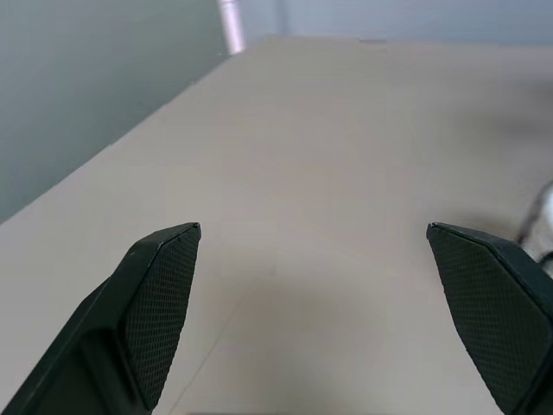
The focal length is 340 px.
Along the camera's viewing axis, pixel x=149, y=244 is 7.8 centimeters out.
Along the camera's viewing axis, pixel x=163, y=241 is 7.9 centimeters out.
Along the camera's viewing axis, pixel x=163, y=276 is 7.5 centimeters out.
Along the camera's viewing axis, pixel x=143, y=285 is 6.6 centimeters out.
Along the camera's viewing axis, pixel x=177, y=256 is 8.5 centimeters out.
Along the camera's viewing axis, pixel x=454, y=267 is 8.8 centimeters out.
